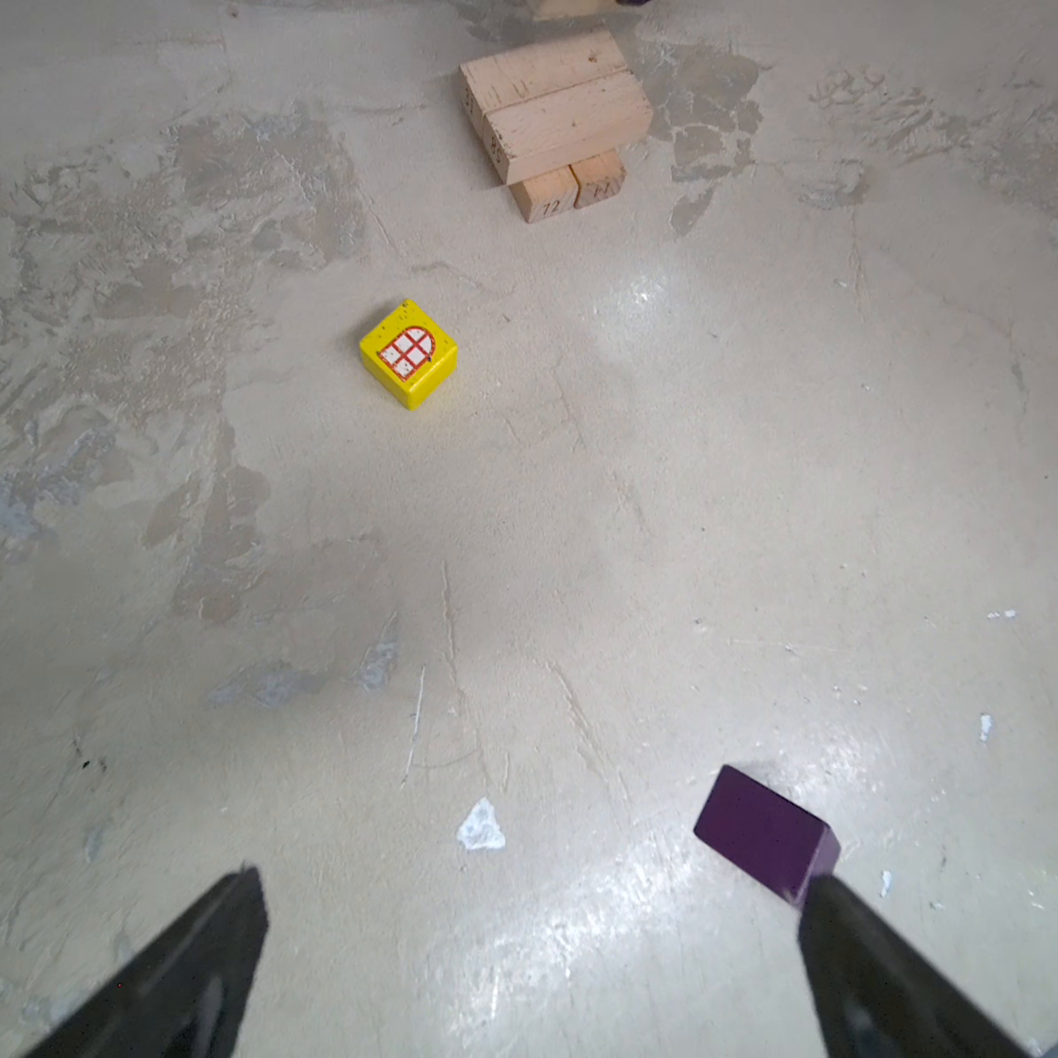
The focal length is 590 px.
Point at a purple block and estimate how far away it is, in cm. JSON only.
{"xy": [756, 828], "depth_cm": 22.6}
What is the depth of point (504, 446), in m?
0.258
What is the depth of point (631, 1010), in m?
0.221
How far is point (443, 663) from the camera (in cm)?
23.6
